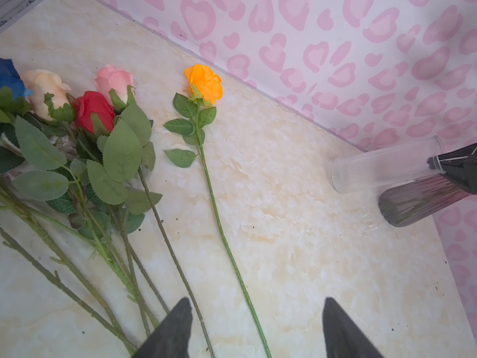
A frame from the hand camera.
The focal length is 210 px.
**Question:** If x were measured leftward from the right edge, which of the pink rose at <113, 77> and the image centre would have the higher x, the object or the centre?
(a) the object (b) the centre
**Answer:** a

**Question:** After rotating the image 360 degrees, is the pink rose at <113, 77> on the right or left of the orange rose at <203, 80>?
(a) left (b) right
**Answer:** a

